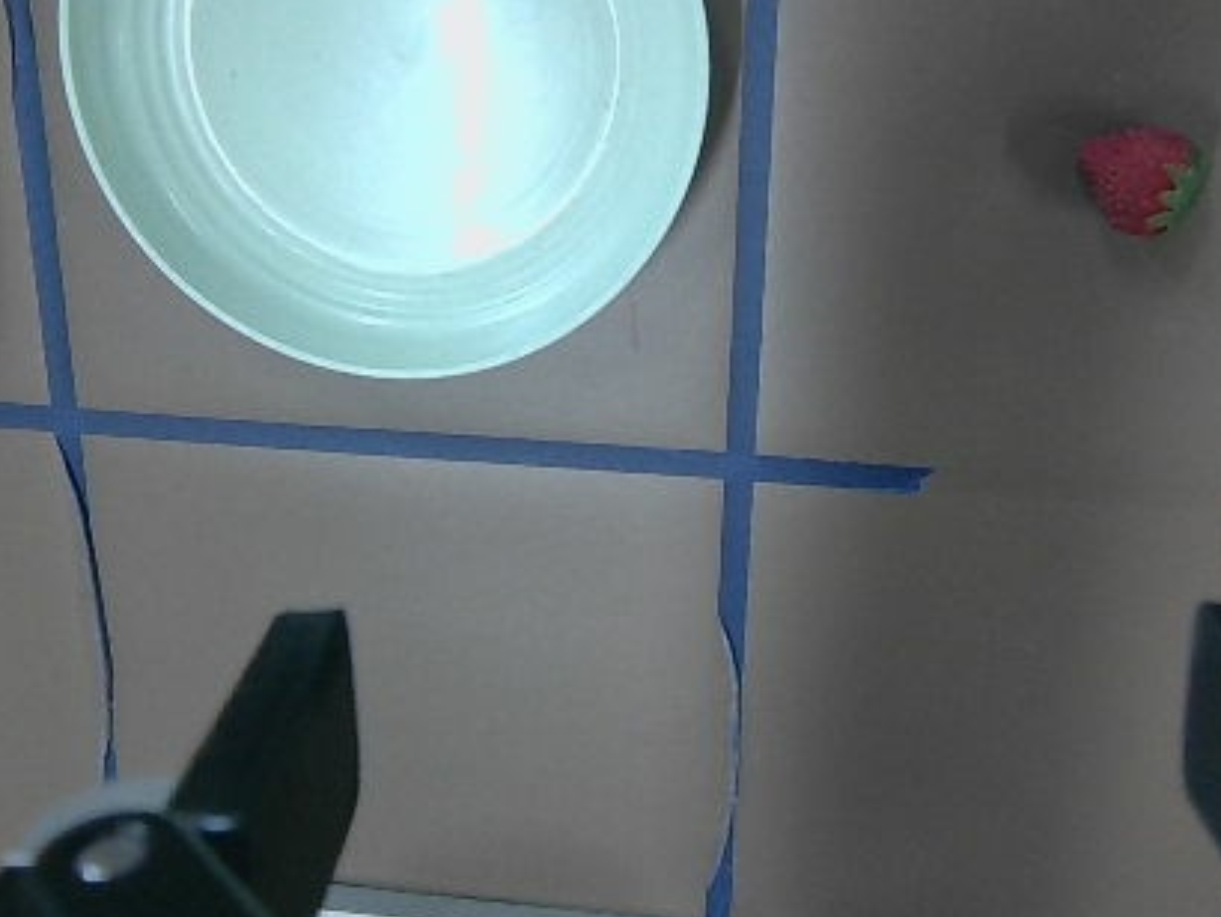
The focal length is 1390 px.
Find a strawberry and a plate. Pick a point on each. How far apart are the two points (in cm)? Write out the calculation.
Strawberry: at (1142, 174), depth ≈ 39.1 cm
Plate: at (388, 46), depth ≈ 42.5 cm
Offset in the image plane ≈ 22.2 cm
Depth offset = 42.5 - 39.1 = 3.4 cm
Total distance = √(offset in the image plane² + depth offset²) = √(22.2² + 3.4²) = 22.5 cm
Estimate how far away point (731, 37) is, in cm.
41.9
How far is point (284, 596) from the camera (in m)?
0.500
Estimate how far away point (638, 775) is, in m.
0.505
